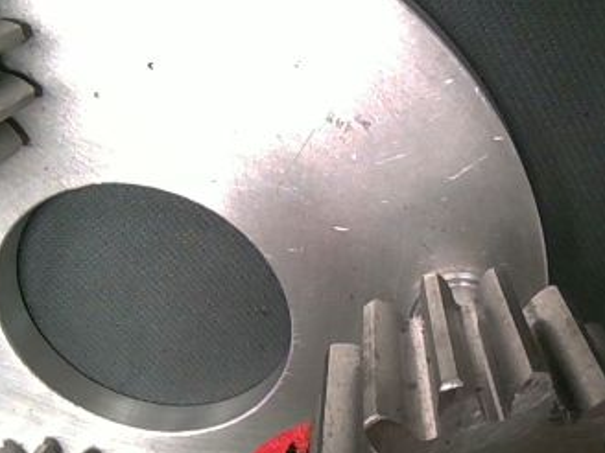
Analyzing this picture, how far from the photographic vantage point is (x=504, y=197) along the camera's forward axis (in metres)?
0.11

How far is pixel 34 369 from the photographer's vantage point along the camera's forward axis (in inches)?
5.44

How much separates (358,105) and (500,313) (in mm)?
40

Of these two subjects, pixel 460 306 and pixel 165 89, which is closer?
pixel 460 306

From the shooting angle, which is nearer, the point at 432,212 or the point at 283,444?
the point at 283,444

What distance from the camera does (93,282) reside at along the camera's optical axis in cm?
13.4

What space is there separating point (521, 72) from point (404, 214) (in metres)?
0.03

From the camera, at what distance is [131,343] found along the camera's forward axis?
139 mm

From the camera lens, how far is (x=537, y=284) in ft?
0.37

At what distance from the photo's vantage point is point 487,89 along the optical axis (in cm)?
10.6

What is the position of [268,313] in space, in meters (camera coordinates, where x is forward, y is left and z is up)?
(0.131, 0.006, -0.016)

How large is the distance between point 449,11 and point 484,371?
0.183ft

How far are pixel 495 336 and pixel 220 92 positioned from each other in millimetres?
54

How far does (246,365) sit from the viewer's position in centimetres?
13.7

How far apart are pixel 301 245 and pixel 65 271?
45 mm

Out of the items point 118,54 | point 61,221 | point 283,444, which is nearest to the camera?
point 283,444

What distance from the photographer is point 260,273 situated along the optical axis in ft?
0.42

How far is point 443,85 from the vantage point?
0.10 meters

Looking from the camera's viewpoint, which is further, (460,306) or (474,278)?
(474,278)

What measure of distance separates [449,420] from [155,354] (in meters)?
0.08

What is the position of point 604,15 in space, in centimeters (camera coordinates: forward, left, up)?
(10.0, -4.4, 3.1)

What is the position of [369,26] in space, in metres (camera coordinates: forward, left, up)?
(0.101, -0.010, 0.028)

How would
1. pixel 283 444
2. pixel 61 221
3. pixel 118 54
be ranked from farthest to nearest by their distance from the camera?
pixel 61 221 → pixel 118 54 → pixel 283 444
